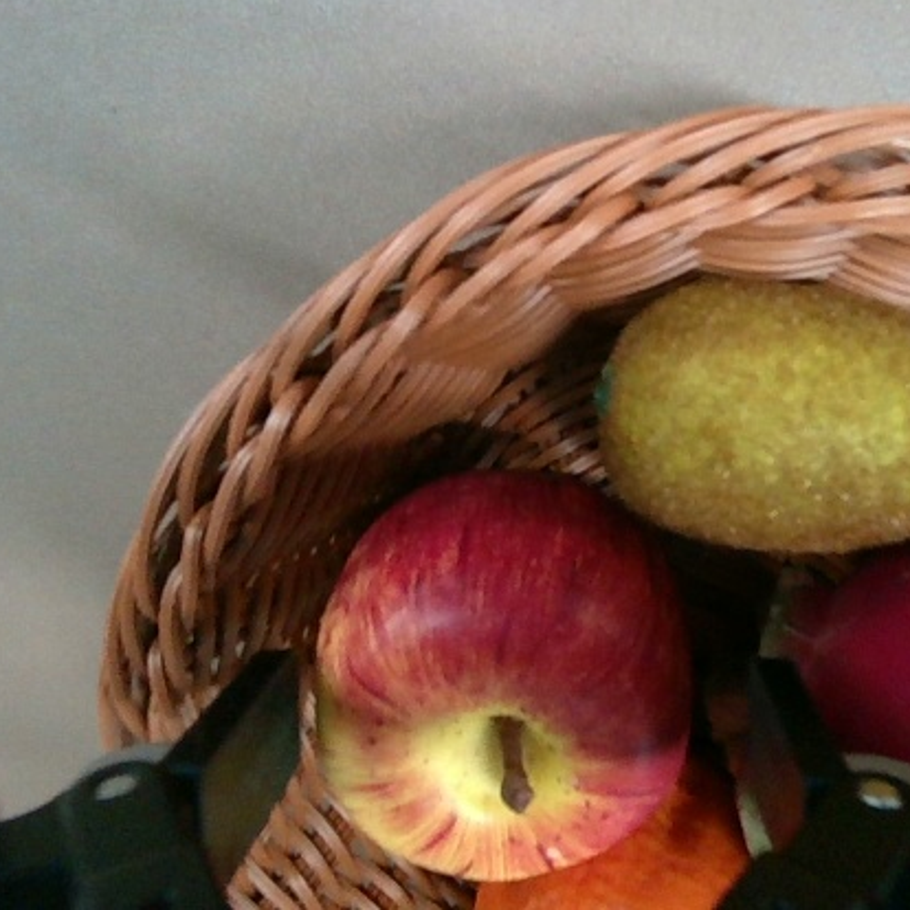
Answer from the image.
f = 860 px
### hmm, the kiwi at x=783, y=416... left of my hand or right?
Right

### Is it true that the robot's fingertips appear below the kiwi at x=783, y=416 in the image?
Yes

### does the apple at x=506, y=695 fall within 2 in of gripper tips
Yes

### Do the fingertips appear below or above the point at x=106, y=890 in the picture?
Above

